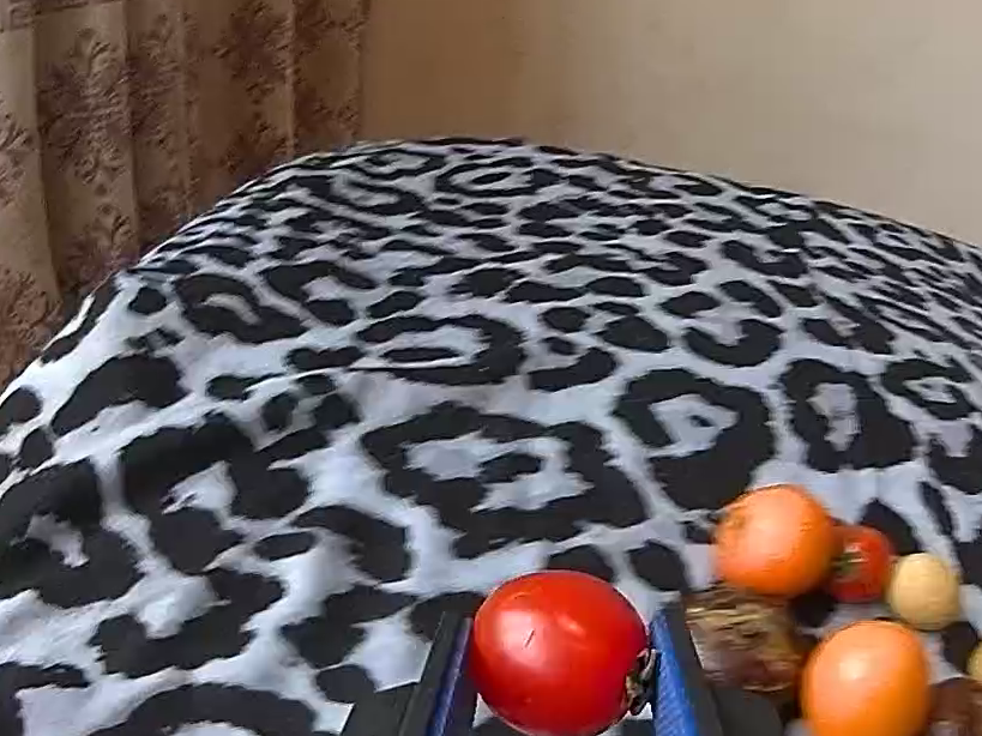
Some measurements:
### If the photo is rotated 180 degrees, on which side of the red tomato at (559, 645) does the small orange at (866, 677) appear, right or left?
Left

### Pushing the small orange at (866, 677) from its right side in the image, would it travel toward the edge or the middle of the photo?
The middle

